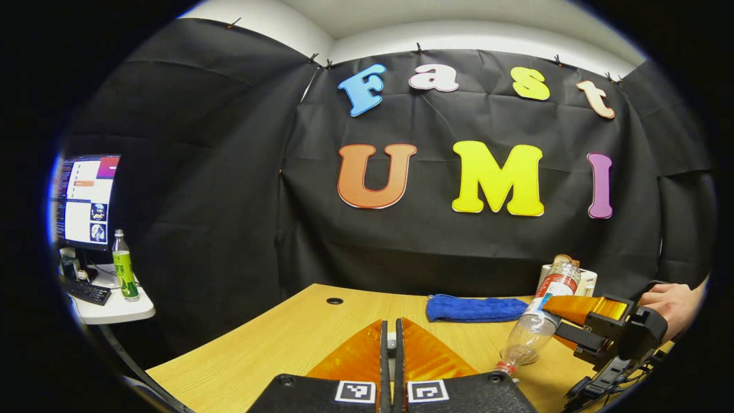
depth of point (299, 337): 0.380 m
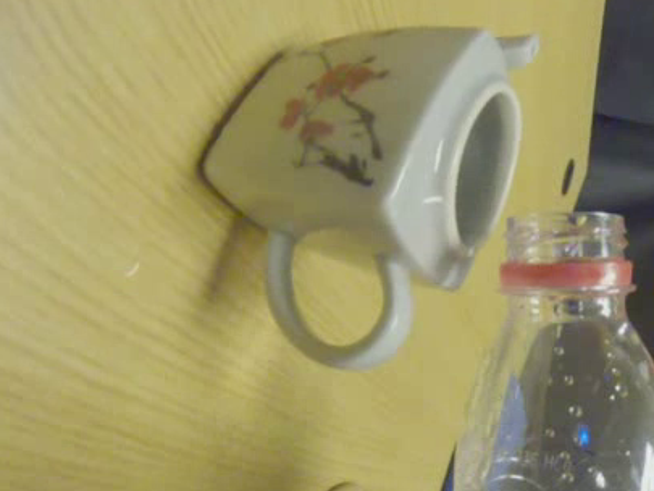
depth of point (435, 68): 0.087 m
